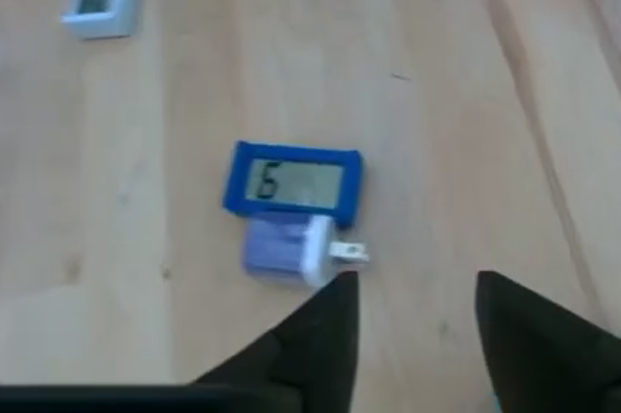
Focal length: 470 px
Does the small blue timer at [303, 179] lie closer than 5.5cm to the tips of the claw? Answer yes or no.
=> No.
